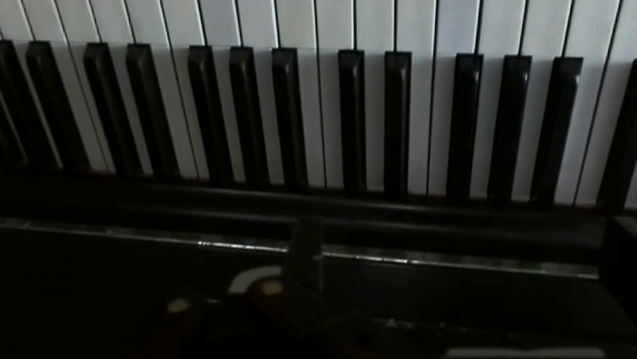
**Question:** Depth comparison between the spot at pixel [289, 322] and the spot at pixel [524, 240]: which is farther?
**Answer:** The spot at pixel [524, 240].

**Question:** Depth to the spot at pixel [553, 72], please. Round it. Spell it out.
**Answer:** Twenty-nine centimetres.

**Question:** Not the pixel distance, the real one: how far is the spot at pixel [413, 239] from the spot at pixel [633, 196]? Round it. Spell it out.
**Answer:** Fourteen centimetres.

**Question:** How far back from the lens is the spot at pixel [159, 10]? Round it. Spell it out.
**Answer:** Thirty-three centimetres.

**Question:** Estimate the distance between the camera and the spot at pixel [413, 239]. Round it. Spell it out.
**Answer:** Thirty-three centimetres.

**Question:** I want to know how far the spot at pixel [28, 17] is from the camera. Round it. Spell it out.
**Answer:** Thirty-five centimetres.

**Question:** how far away is the spot at pixel [633, 196] from the camera in this shot
Round it. Spell it out.
**Answer:** Thirty-one centimetres.

